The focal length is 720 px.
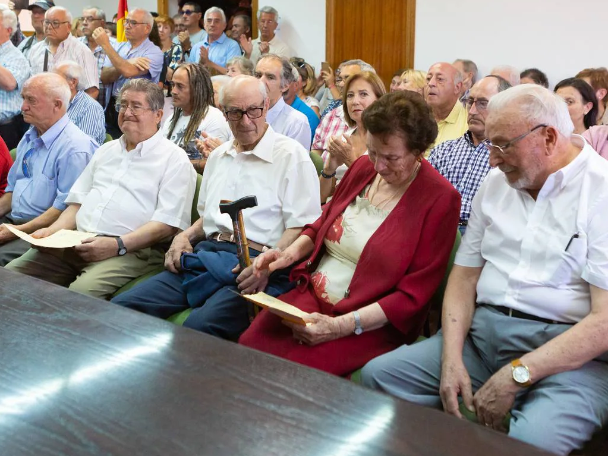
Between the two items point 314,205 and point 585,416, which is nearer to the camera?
point 585,416

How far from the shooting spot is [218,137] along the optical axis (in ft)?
12.2

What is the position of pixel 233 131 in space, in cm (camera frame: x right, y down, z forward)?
(-27, -37, 275)

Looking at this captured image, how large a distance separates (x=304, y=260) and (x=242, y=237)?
281 millimetres

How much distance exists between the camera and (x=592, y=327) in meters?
1.75

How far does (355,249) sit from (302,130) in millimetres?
1825

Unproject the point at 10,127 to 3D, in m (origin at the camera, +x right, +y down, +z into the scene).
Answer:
(-2.01, -0.69, 4.85)

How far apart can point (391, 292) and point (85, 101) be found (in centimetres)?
289

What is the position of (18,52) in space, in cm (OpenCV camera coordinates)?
(-200, -124, 496)

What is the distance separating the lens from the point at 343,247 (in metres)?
2.29

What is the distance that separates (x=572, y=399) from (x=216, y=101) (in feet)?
10.0

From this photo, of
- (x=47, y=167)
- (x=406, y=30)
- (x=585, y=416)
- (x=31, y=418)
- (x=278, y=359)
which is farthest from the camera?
(x=406, y=30)

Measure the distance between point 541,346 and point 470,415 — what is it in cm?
25

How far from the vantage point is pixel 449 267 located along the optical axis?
88.2 inches

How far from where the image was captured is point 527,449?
1081 millimetres

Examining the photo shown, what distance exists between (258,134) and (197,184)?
45 centimetres

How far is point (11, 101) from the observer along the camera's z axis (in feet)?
15.6

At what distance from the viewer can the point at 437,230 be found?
2108 mm

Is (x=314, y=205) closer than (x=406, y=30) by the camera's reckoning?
Yes

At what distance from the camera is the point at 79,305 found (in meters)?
1.66

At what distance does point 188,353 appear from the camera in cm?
138

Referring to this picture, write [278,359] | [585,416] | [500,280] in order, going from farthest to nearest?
1. [500,280]
2. [585,416]
3. [278,359]

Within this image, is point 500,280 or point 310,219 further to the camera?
point 310,219
